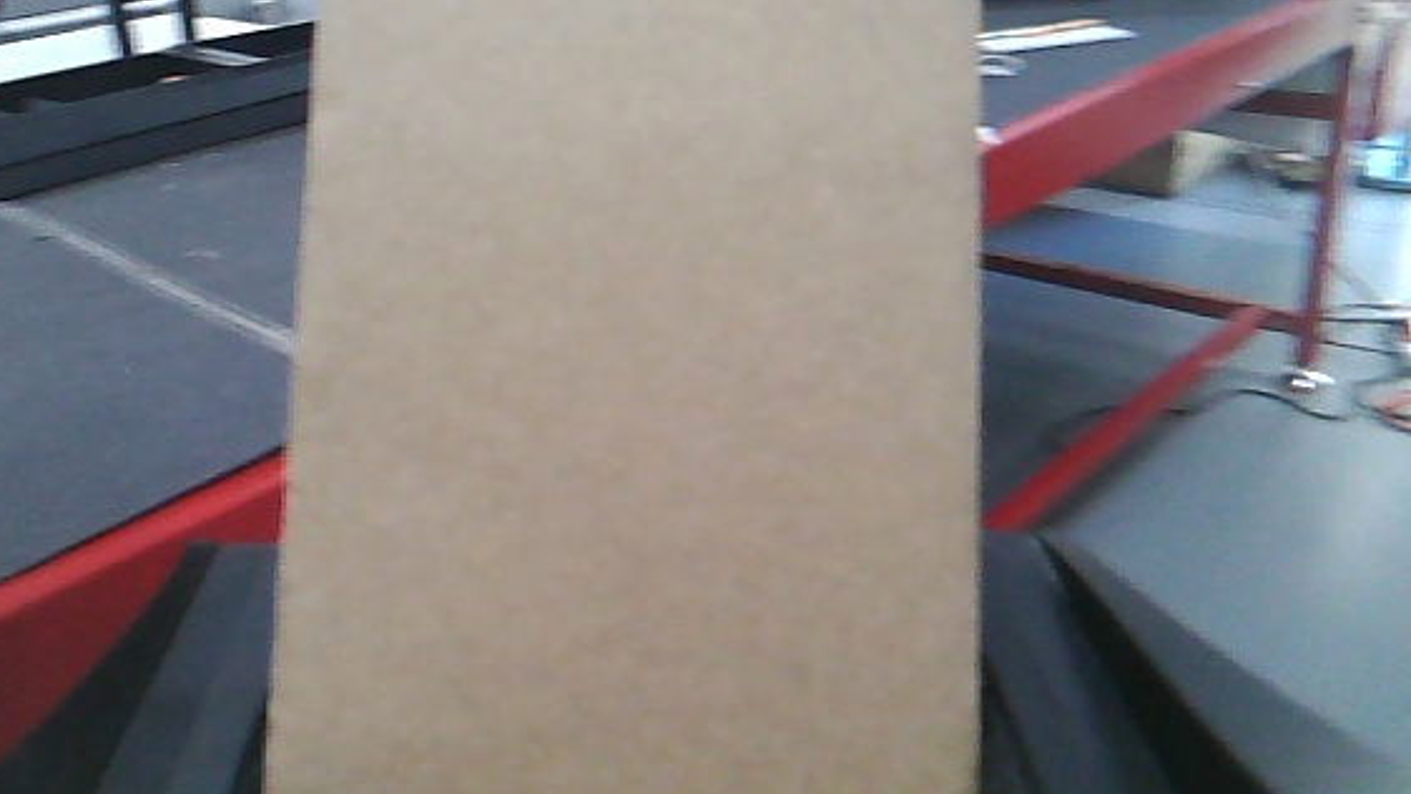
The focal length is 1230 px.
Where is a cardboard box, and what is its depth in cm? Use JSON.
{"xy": [646, 224], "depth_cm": 8.7}
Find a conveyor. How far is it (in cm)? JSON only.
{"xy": [28, 345], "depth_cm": 103.6}
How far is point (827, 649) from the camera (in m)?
0.08
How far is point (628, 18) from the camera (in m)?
0.09
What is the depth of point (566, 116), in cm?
8.8
